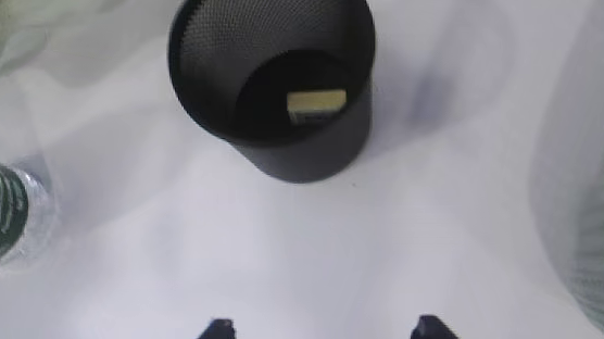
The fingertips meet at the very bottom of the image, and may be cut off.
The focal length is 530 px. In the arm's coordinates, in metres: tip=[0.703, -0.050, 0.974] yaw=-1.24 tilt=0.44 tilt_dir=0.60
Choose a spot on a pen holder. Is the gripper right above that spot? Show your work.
Pen holder: pixel (271, 78)
Going straight down, the gripper lands at: (353, 265)
Offset right in the image: about -0.047 m
Offset up in the image: about 0.107 m
Image right, in the arm's axes = (cos(yaw), sin(yaw)) = (cos(-1.24), sin(-1.24)) = (0.325, -0.946)
Image up, in the arm's axes = (-sin(yaw), cos(yaw)) = (0.946, 0.325)
Move = offset right * image right + offset up * image up = -0.047 * (0.325, -0.946) + 0.107 * (0.946, 0.325) = (0.086, 0.079) m
New position = tip + move = (0.703, -0.050) + (0.086, 0.079) = (0.789, 0.029) m
Length of the move = sqrt(0.086^2 + 0.079^2) = 0.117 m
Lined up (within 0.02 m)? 0.117 >= 0.02, so no
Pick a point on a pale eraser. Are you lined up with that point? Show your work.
Pale eraser: pixel (317, 102)
Going straight down, the gripper lands at: (353, 265)
Offset right in the image: about -0.018 m
Offset up in the image: about 0.087 m
Image right, in the arm's axes = (cos(yaw), sin(yaw)) = (cos(-1.24), sin(-1.24)) = (0.325, -0.946)
Image up, in the arm's axes = (-sin(yaw), cos(yaw)) = (0.946, 0.325)
Move = offset right * image right + offset up * image up = -0.018 * (0.325, -0.946) + 0.087 * (0.946, 0.325) = (0.076, 0.045) m
New position = tip + move = (0.703, -0.050) + (0.076, 0.045) = (0.779, -0.005) m
Length of the move = sqrt(0.076^2 + 0.045^2) = 0.088 m
Lined up (within 0.02 m)? 0.088 >= 0.02, so no
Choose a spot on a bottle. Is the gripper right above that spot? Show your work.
Bottle: pixel (2, 203)
Going straight down, the gripper lands at: (353, 265)
Offset right in the image: about -0.175 m
Offset up in the image: about 0.035 m
Image right, in the arm's axes = (cos(yaw), sin(yaw)) = (cos(-1.24), sin(-1.24)) = (0.325, -0.946)
Image up, in the arm's axes = (-sin(yaw), cos(yaw)) = (0.946, 0.325)
Move = offset right * image right + offset up * image up = -0.175 * (0.325, -0.946) + 0.035 * (0.946, 0.325) = (-0.024, 0.177) m
New position = tip + move = (0.703, -0.050) + (-0.024, 0.177) = (0.679, 0.127) m
Length of the move = sqrt((-0.024)^2 + 0.177^2) = 0.179 m
Lined up (within 0.02 m)? 0.179 >= 0.02, so no
